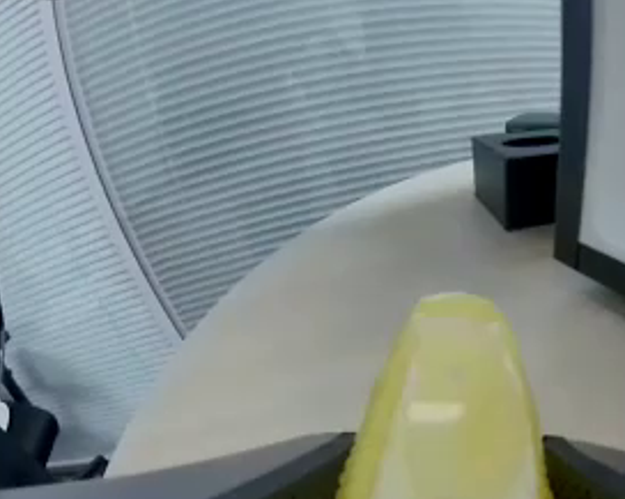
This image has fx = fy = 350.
[request] If I'm looking through this camera, how far away is the spot at pixel [414, 219]? Answer in a sentence.
[reply] It's about 0.371 m away.
[request] the depth at the spot at pixel [600, 304]? Answer in a sentence.
[reply] The spot at pixel [600, 304] sits about 0.171 m away.
[request] So which is further, the spot at pixel [244, 394] or the spot at pixel [350, 148]? Tell me briefly.
[reply] The spot at pixel [350, 148].
[request] Could you tell me how far apart the spot at pixel [600, 304] and the spot at pixel [414, 219] really are? Tell me briefly.
[reply] Close to 0.224 m.
[request] Verify: the spot at pixel [203, 198] has smaller depth from the camera than the spot at pixel [589, 327].
[reply] No
[request] What's the range from the camera to the spot at pixel [541, 155]? Tell me briefly.
[reply] 0.254 m or so.
[request] What is the direct line distance between the spot at pixel [203, 198] and the spot at pixel [541, 155]? Tell me briefly.
[reply] About 0.691 m.
